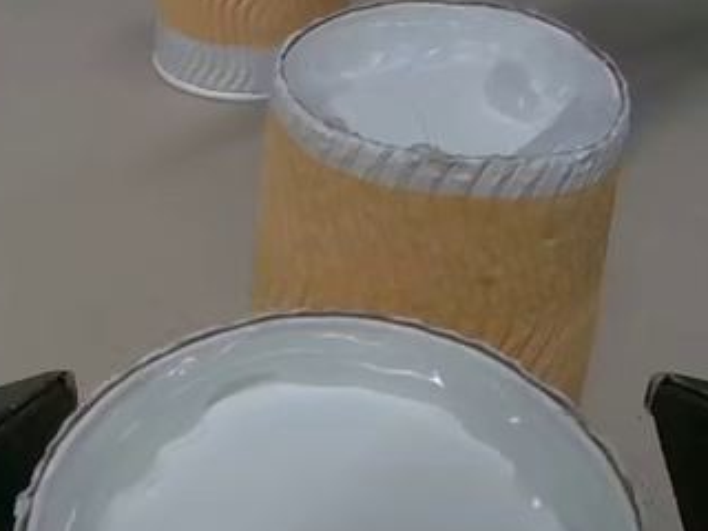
Q: Guess how far the spot at x=611, y=470 is from the lens.
A: Approx. 70 mm
Q: Need the farther of the spot at x=423, y=184 and the spot at x=386, y=439 from the camera.
A: The spot at x=423, y=184
Q: Identify whichever of the spot at x=246, y=16 and the spot at x=538, y=202 lies farther from the camera.
A: The spot at x=246, y=16
Q: Which is more close to camera, the spot at x=315, y=505 or the spot at x=381, y=271?
A: The spot at x=315, y=505
Q: Between the spot at x=386, y=439 and the spot at x=315, y=505, how far is it?
A: Approx. 9 mm
